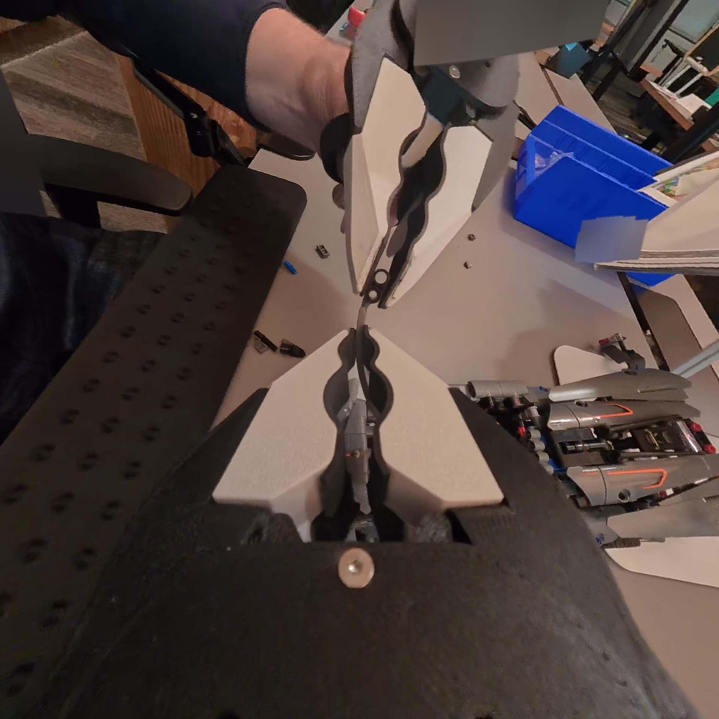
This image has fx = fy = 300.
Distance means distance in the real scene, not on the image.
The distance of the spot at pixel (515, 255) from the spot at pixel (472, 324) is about 7.0 inches.
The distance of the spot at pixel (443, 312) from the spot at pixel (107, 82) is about 87.0 inches.
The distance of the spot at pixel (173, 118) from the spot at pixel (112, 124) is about 50.5 inches.
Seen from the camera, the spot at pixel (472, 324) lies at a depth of 13.6 inches.
